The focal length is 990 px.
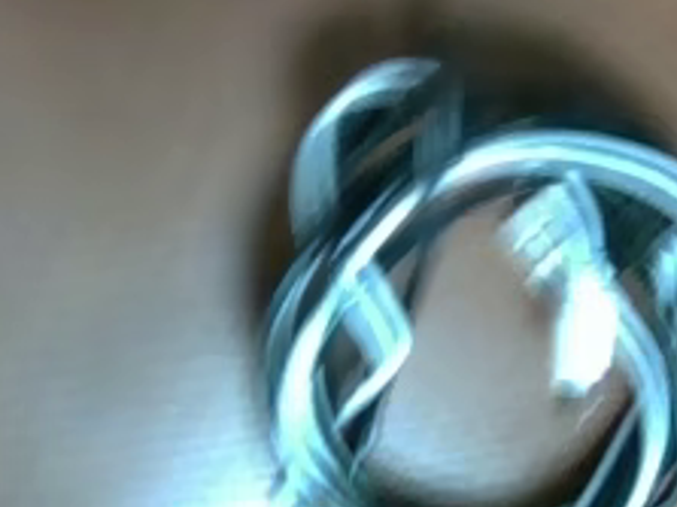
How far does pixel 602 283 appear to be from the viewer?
0.716 feet

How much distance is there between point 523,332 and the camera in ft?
0.737

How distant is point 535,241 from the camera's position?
222mm

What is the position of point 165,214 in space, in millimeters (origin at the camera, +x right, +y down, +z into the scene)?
(-34, -7, 210)

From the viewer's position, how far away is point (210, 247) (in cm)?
21.2

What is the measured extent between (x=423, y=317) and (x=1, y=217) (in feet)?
0.290

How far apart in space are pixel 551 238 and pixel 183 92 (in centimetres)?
8.5

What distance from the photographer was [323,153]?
0.695 ft

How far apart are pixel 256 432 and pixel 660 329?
0.313 ft

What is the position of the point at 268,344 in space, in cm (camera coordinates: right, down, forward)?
(-1.4, 2.0, 21.4)

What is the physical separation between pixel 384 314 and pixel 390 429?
0.028 m

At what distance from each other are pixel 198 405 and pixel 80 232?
4.3 cm

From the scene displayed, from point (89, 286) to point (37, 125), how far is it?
0.107 feet

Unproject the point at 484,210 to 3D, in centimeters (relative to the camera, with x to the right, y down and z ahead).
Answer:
(3.3, -0.9, 21.9)

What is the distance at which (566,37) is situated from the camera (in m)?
0.217

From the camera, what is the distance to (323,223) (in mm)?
212

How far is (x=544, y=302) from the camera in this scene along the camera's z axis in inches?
8.83

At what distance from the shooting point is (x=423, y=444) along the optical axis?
22.5cm
